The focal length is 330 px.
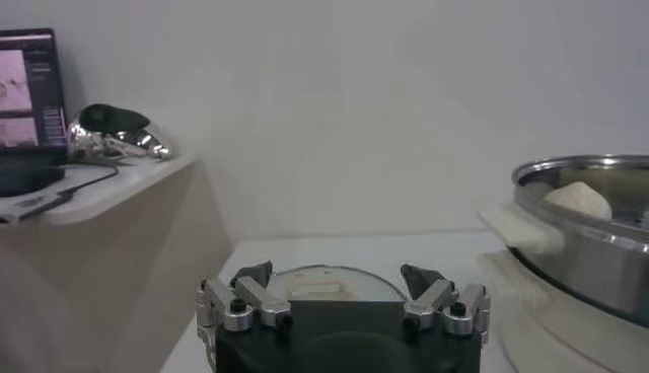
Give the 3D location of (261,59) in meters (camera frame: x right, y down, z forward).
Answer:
(-0.127, -0.250, 0.647)

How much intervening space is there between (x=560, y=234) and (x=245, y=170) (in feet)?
1.882

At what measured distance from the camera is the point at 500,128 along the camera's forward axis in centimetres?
66.4

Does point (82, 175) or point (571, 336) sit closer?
point (571, 336)

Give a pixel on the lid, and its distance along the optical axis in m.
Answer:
(325,284), 0.485 m

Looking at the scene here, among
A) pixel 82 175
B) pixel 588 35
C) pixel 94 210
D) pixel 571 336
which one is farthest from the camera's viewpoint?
pixel 588 35

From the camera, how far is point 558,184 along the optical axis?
416 millimetres

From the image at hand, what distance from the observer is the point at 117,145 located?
2.049 ft

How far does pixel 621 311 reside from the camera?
25.0 cm

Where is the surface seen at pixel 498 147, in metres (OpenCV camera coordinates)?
(0.351, -0.082, 0.676)

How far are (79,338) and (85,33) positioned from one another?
0.747m

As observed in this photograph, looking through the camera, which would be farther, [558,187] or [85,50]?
[85,50]

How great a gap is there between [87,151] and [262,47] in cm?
38.8

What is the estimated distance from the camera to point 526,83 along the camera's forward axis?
2.090 ft

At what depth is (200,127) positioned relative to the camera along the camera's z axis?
0.690m

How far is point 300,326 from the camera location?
15.1 centimetres

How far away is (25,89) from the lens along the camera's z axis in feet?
2.138

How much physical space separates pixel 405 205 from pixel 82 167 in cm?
62.7
